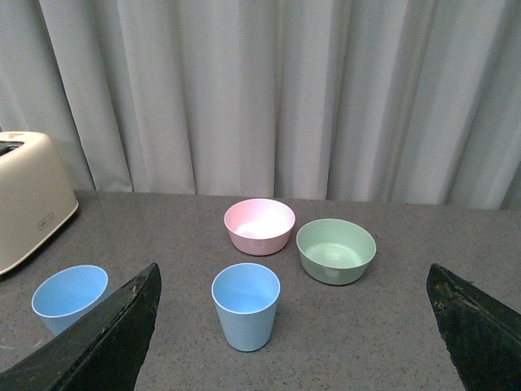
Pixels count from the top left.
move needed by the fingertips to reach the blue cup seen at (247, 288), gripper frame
1.0 inches left, 9.3 inches down, 8.9 inches forward
